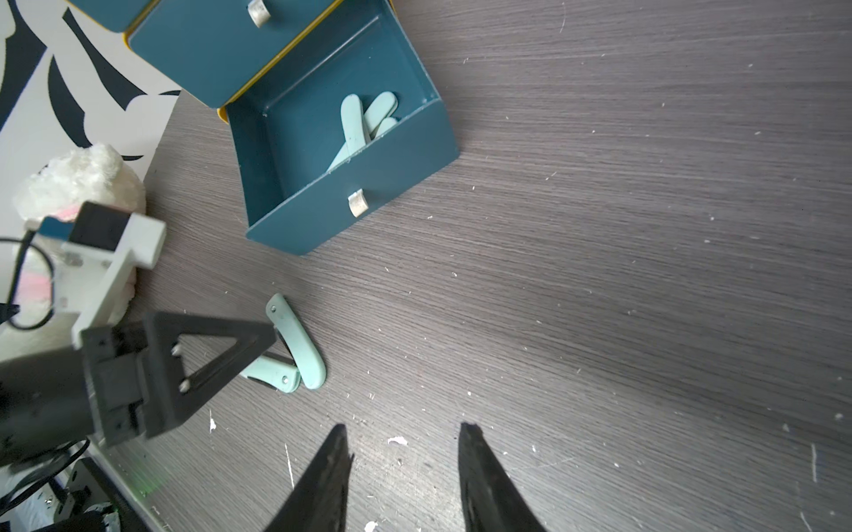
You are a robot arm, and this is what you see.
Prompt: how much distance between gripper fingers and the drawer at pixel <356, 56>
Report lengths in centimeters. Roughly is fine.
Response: 36 centimeters

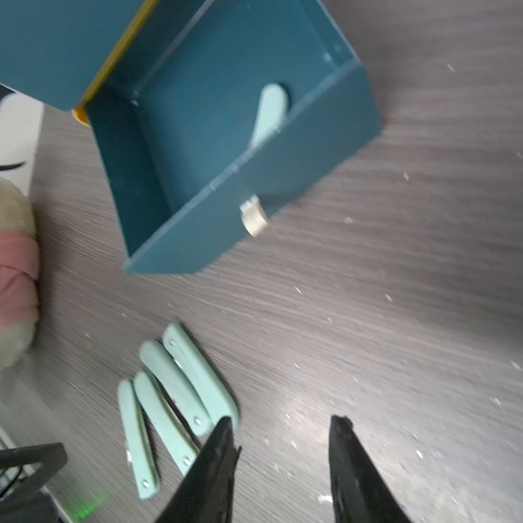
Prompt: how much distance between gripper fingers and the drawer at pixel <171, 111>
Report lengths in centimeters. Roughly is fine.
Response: 28 centimeters

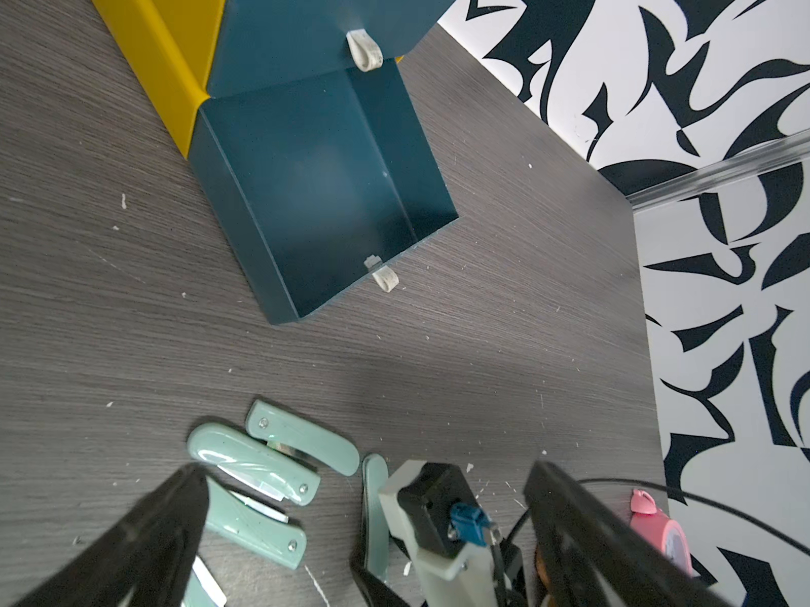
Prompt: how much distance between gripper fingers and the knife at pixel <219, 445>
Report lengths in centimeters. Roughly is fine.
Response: 16 centimeters

